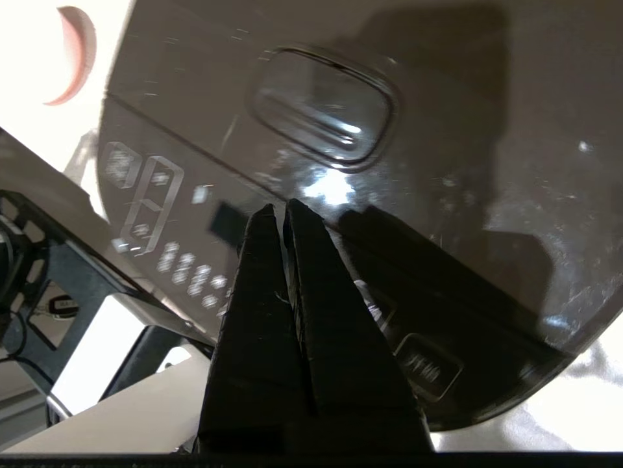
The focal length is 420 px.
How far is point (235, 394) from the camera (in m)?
0.070
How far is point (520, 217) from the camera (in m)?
0.144
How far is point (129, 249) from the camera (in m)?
0.212
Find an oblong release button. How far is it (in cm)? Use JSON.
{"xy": [324, 108], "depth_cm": 17.0}
